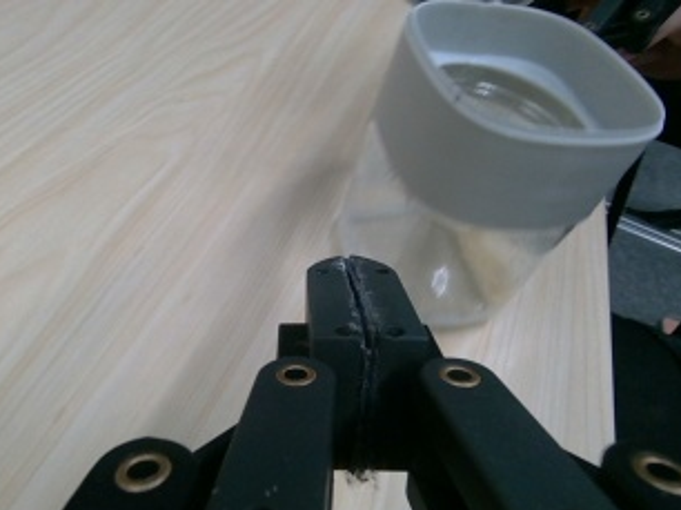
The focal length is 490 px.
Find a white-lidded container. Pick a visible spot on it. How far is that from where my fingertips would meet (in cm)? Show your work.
Where the fingertips would meet: pixel (346, 299), depth: about 11.4 cm
White-lidded container: pixel (521, 143), depth: about 12.5 cm
Ahead = object depth - fingertip depth = 12.5 - 11.4 = 1.1 cm
Right of the fingertips: about 4.6 cm
Down from the fingertips: about -3.9 cm
Straight-line distance = sqrt(ahead^2 + right^2 + down^2) = sqrt(1.1^2 + 4.6^2 + (-3.9)^2) = 6.1 cm
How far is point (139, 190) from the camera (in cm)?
23.0
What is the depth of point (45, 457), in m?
0.153
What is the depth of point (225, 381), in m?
0.178
